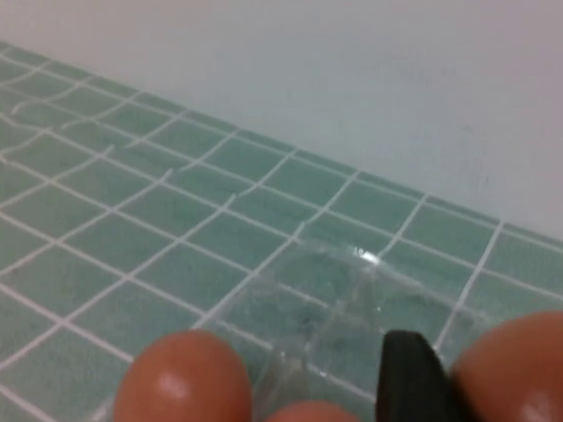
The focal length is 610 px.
**Question:** What's the range from the camera to the point at column 241, row 295? Reply in plain English.
**Answer:** The point at column 241, row 295 appears at a camera distance of 11.5 in.

**Question:** Locate a held egg and estimate the distance from the camera (inches).
**Answer:** column 544, row 381, 4.1 in

**Question:** Could you check if the point at column 72, row 209 is closer to the camera than 20 in? Answer yes or no.
**Answer:** Yes.

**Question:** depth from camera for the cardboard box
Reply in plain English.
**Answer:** I can't tell, because I don't see any cardboard box.

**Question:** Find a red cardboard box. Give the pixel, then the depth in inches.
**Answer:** The camera can't see the red cardboard box from here.

